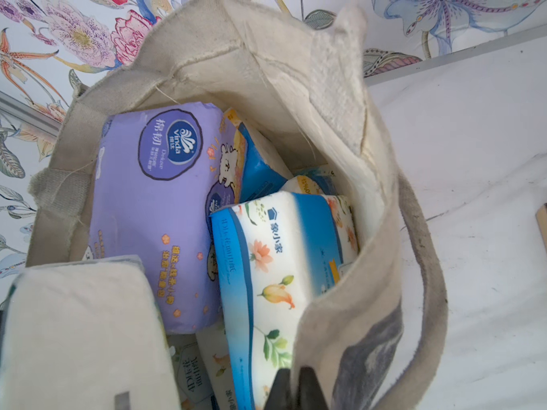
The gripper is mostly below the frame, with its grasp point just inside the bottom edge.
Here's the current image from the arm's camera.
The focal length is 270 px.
Query: Could you tell me how far to the left or right the canvas bag at column 282, row 75 is from the fingers? Use millimetres.
Result: 7 to the left
Query: how much do we shift the wrist sideways to center the fingers on the lilac pack at column 158, row 218
Use millimetres.
Result: 81 to the left
